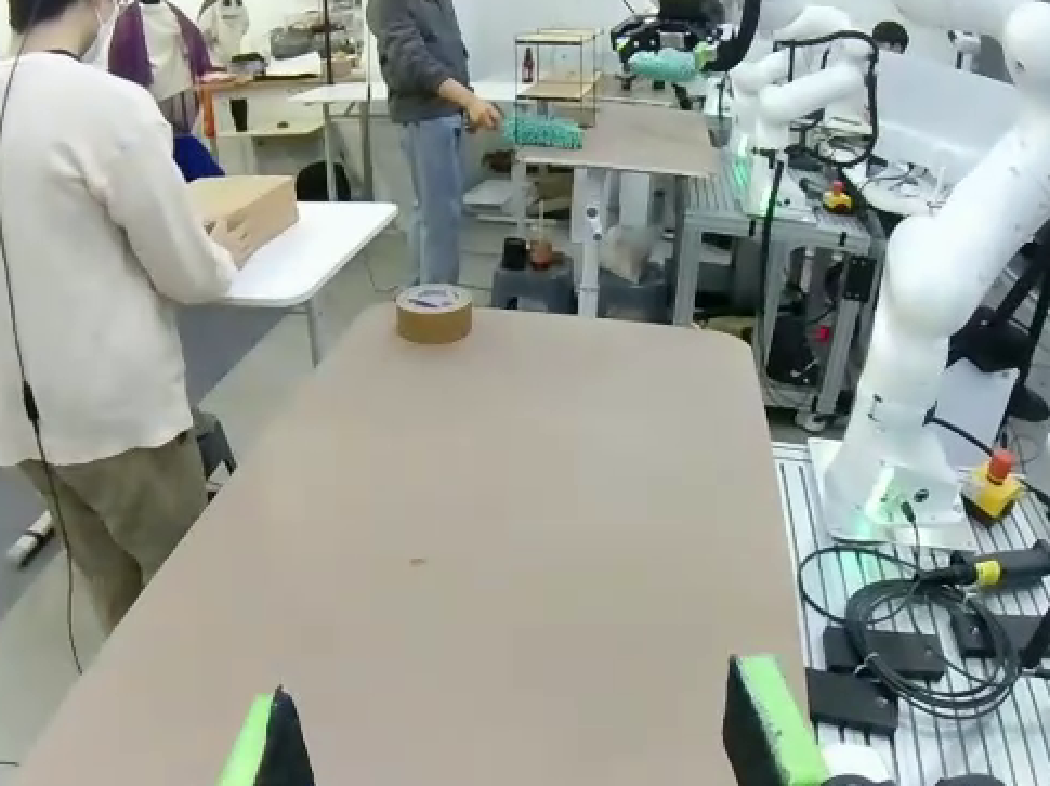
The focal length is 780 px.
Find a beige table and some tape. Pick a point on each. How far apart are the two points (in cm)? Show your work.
Beige table: pixel (527, 538), depth ≈ 75.8 cm
Tape: pixel (434, 312), depth ≈ 108.8 cm
Offset in the image plane ≈ 29.6 cm
Depth offset = 108.8 − 75.8 = 33.0 cm
Total distance = √(offset in the image plane² + depth offset²) = √(29.6² + 33.0²) = 44.3 cm
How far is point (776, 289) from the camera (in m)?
2.244
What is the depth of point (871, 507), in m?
0.945
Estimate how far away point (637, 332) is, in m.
1.123
